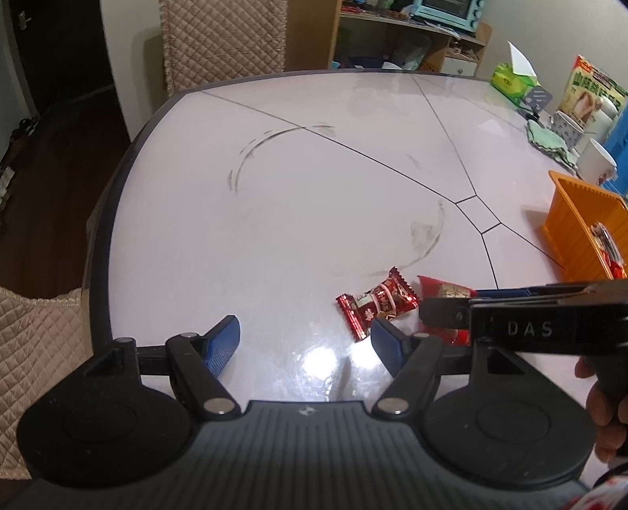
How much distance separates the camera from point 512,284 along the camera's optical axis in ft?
0.797

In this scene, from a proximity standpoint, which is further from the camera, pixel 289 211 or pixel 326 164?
pixel 326 164

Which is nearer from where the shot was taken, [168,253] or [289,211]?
[168,253]

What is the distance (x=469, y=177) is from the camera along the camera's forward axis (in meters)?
0.329

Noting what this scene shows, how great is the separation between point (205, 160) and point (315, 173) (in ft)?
0.381

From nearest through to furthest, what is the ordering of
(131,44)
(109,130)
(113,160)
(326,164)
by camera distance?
(326,164), (131,44), (113,160), (109,130)

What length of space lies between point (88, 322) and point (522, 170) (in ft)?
1.877

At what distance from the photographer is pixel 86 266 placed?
202 mm

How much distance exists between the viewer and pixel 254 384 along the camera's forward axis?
0.568ft

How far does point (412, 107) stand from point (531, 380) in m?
0.463

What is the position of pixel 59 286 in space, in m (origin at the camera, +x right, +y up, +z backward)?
(-1.054, -0.140, -0.887)

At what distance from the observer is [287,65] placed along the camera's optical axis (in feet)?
3.624

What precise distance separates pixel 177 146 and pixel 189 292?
0.190 metres

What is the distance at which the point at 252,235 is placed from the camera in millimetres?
239

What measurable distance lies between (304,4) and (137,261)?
1108 millimetres

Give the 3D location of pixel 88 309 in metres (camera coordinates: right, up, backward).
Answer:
(-0.177, -0.044, -0.181)

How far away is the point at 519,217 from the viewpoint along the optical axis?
30.2 centimetres

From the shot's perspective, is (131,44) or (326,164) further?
(131,44)

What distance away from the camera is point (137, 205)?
24.2 cm

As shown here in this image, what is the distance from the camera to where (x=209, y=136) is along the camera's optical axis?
310 millimetres

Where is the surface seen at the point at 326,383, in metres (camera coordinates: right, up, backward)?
(0.009, -0.083, -0.179)

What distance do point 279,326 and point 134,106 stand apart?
1280mm

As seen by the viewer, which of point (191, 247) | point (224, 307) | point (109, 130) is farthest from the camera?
point (109, 130)
